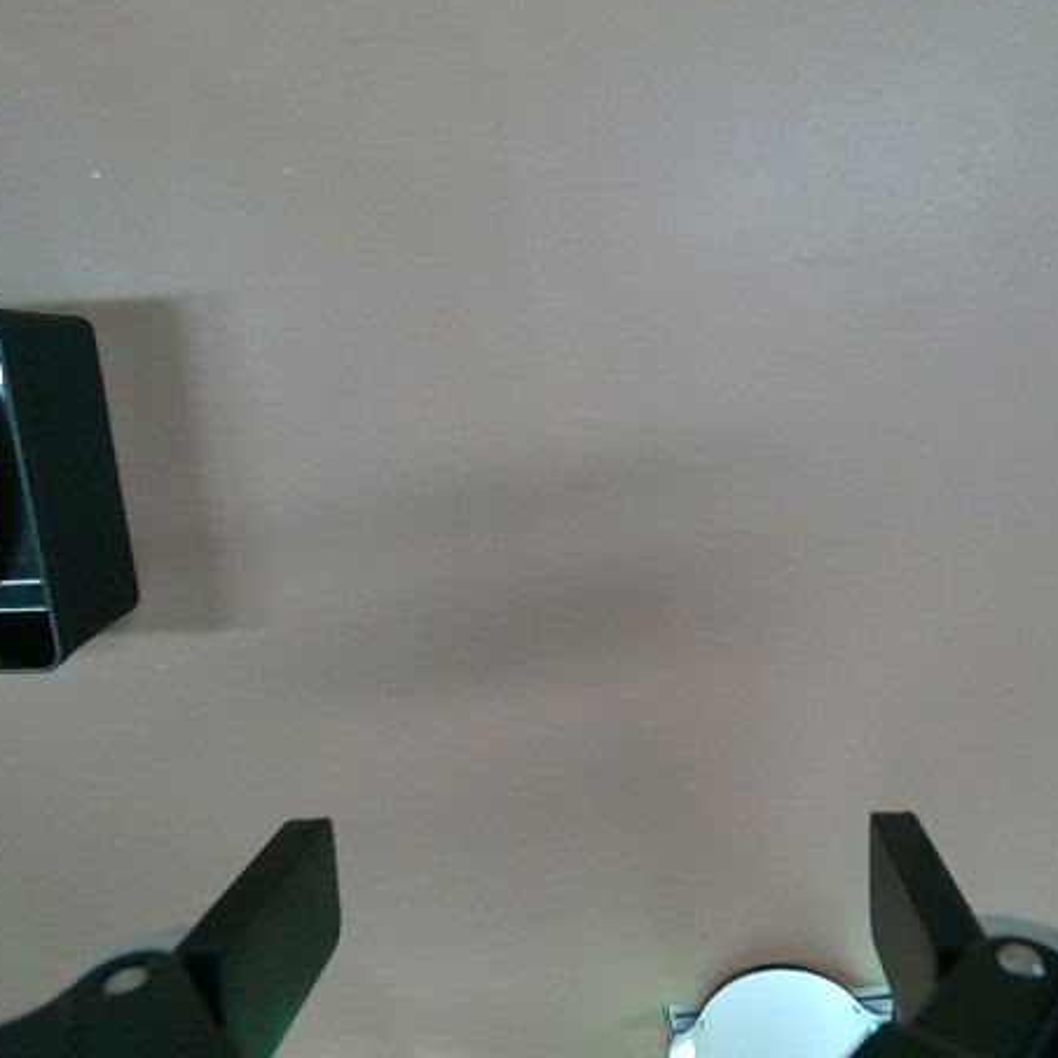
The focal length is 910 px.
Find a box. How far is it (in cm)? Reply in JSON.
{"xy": [76, 471], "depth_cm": 61.4}
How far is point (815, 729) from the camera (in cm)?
68.7
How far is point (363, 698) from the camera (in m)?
0.704
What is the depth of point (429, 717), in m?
0.704
